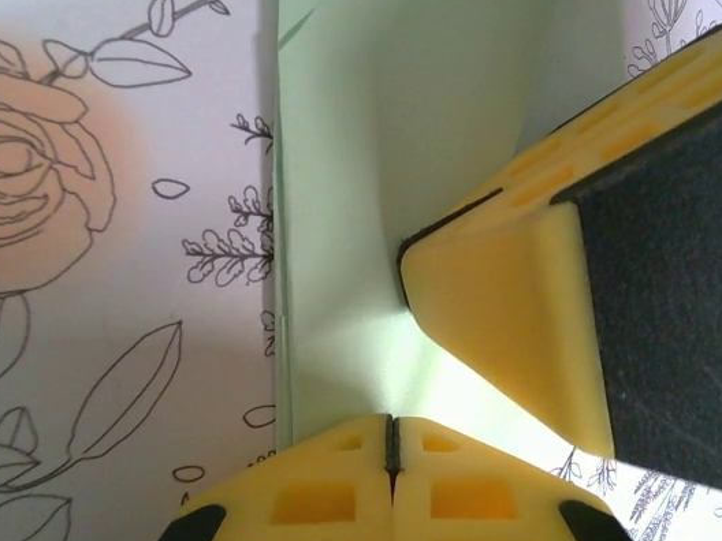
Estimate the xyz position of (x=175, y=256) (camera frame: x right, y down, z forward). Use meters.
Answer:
(-0.025, -0.002, 0.074)

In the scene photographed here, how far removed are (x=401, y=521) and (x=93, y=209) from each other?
53 mm

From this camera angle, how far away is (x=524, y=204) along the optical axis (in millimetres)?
69

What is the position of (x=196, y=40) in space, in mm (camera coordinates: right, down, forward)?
(-22, -31, 72)

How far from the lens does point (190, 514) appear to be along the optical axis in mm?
64

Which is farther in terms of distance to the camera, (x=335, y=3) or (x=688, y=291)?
(x=335, y=3)

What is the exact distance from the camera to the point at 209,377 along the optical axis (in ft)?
0.256

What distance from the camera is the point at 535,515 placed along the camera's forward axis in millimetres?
61

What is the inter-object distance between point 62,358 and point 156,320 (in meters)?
0.012

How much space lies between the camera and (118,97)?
0.220ft

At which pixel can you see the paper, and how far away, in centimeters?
(376, 126), 9.0 centimeters

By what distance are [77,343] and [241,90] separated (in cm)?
4.0

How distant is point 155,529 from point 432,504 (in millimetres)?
39

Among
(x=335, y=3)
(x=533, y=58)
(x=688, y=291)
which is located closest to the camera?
(x=688, y=291)

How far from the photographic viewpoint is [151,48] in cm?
6.9

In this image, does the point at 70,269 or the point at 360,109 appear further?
the point at 360,109

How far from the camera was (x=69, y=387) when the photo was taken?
0.068m

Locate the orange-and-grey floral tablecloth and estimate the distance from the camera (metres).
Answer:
[62, 194], 0.065 metres

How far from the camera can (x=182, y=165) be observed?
0.238 ft
